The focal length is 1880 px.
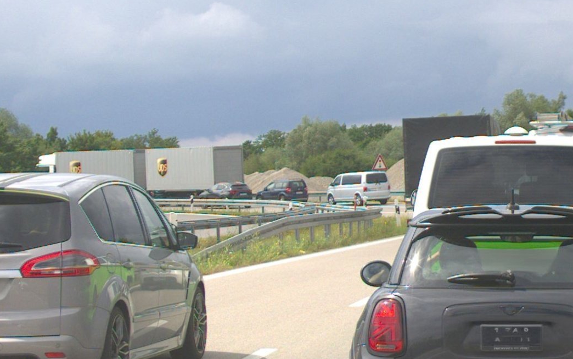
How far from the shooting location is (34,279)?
40.5 ft

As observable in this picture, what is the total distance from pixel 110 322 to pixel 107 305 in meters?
0.17

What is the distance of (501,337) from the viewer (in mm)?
9268

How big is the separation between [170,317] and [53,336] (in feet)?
8.50

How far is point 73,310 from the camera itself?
12460mm

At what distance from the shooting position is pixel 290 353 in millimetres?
17287

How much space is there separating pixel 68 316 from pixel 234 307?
1131 centimetres

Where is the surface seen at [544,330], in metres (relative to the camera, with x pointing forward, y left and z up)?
(9.27, -1.28, -0.74)

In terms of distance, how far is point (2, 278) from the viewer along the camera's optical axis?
40.4 feet

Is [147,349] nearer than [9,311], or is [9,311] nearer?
[9,311]

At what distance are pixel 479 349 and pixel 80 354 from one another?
3.98 meters

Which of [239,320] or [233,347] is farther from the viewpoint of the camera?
[239,320]

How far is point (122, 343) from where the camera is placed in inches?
527

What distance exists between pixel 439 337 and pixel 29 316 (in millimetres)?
3874

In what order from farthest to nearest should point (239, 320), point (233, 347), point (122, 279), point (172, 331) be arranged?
point (239, 320), point (233, 347), point (172, 331), point (122, 279)

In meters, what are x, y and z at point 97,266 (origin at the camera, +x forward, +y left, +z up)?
(12.89, 1.29, -0.59)

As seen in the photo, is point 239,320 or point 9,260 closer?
point 9,260

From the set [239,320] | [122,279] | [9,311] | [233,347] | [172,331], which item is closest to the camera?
[9,311]

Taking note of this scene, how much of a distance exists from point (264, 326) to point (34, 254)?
7970mm

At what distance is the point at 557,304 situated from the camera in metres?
9.34

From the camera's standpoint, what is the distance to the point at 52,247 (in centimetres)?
1234

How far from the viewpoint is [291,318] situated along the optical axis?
21.5m

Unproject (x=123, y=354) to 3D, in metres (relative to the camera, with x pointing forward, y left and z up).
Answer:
(13.38, 1.16, -1.24)
